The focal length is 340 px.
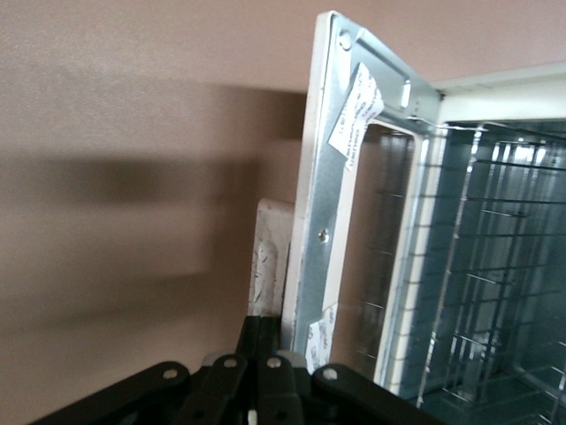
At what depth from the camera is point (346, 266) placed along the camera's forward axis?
29.2cm

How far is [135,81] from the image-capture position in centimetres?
19.9

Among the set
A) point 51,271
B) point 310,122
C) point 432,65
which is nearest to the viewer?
point 310,122

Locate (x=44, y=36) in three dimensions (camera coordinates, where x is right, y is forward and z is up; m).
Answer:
(-0.127, 0.177, 0.092)

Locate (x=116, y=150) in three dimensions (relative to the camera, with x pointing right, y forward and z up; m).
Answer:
(-0.102, 0.202, 0.038)

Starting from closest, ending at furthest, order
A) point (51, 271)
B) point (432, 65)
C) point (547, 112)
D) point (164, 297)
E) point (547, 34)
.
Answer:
point (547, 112)
point (51, 271)
point (164, 297)
point (432, 65)
point (547, 34)

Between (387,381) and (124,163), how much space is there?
0.882 ft

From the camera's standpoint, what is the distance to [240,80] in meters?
0.224

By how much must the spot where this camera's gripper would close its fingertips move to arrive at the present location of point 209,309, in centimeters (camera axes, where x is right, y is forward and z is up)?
(-4.7, 9.4, -1.7)

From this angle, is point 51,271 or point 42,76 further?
point 51,271

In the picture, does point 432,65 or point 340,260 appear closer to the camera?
point 340,260

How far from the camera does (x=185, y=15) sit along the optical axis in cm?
20.2

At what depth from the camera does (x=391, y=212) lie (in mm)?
294

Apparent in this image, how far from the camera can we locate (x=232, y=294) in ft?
0.832

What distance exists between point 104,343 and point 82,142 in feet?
0.428

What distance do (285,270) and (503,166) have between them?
0.234m

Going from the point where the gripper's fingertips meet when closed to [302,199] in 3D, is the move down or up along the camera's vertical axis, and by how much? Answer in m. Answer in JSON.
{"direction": "up", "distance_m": 0.059}

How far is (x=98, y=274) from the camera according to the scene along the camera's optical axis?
0.698 ft

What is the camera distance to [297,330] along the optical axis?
0.141 meters

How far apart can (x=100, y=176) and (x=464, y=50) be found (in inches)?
12.26

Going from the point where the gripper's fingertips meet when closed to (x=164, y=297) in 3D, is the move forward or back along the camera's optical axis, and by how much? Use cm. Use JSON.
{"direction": "forward", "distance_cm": 7.9}

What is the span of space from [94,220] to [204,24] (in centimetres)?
13.7

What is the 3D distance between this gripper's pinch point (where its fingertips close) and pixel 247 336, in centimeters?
2.8

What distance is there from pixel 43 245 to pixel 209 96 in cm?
13.3

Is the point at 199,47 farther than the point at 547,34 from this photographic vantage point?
No

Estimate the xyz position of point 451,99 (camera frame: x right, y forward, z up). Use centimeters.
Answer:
(11.2, 23.0, 7.7)

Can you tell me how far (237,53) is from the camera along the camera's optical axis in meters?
0.219
